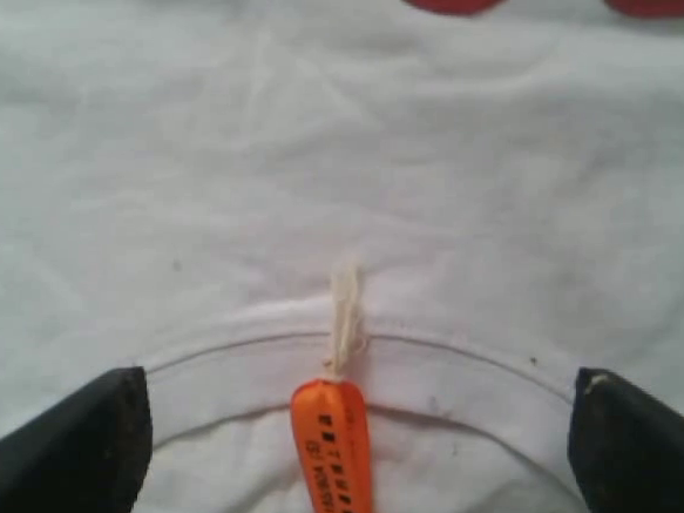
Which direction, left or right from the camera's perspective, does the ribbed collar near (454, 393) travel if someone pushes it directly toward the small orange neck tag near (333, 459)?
left
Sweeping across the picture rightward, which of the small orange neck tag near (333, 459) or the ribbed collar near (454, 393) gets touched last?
the ribbed collar
